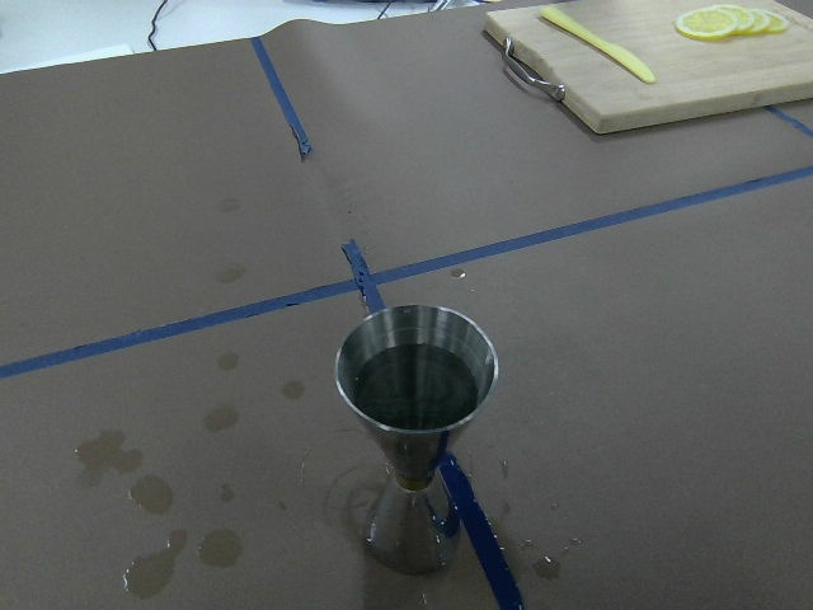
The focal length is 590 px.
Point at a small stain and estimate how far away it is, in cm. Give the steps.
Location: (219, 549)
Endpoints: (198, 547), (240, 547)
Size in pixels = 240 − 198 = 42 px
True size ≈ 1.8 cm
Distance = focal length × true size / size in pixels = 590 × 1.8 / 42 = 25.3 cm
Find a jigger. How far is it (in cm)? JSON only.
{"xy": [416, 367], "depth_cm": 19.6}
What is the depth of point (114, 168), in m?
0.454
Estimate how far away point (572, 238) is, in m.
0.395
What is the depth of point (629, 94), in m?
0.496
